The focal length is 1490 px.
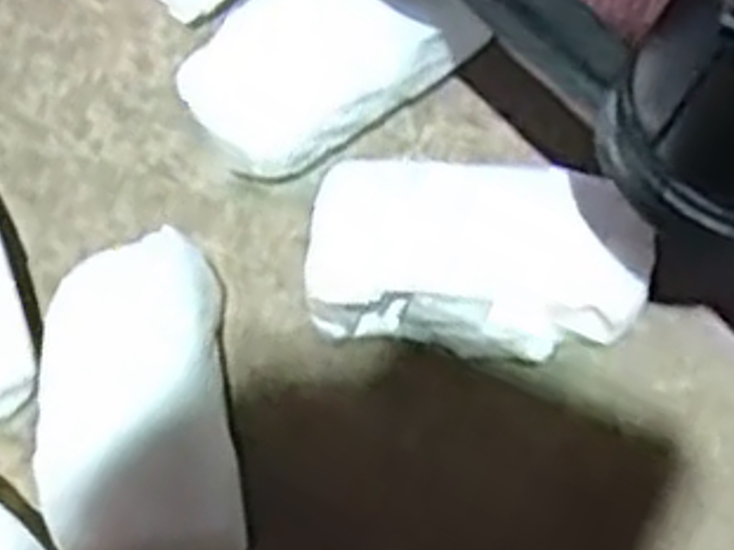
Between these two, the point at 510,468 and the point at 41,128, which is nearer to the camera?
the point at 510,468

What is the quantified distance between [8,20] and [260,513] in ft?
0.768

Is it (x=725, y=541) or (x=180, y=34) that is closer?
(x=725, y=541)

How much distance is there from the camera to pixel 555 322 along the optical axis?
1.707ft

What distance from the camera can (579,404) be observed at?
0.533 m

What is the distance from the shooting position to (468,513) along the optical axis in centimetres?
51.1

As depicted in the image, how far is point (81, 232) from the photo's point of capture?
1.862 ft

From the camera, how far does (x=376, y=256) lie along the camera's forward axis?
51.7 centimetres

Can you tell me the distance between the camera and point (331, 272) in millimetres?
514

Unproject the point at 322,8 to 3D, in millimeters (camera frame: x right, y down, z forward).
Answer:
(-16, -97, 540)

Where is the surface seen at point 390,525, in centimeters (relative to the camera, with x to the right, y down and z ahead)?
(0.8, 8.4, 51.0)

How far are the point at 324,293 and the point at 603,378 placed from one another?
0.109 metres

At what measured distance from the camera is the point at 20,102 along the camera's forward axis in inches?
23.20

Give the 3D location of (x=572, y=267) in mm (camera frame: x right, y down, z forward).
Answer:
(71, -3, 522)

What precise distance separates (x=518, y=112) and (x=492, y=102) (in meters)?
0.011

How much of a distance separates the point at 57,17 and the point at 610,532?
29.7cm

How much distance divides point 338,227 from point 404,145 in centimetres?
8.0

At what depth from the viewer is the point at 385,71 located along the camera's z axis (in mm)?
538

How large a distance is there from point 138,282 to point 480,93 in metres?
0.161

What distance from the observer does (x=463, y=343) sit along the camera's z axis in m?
0.521
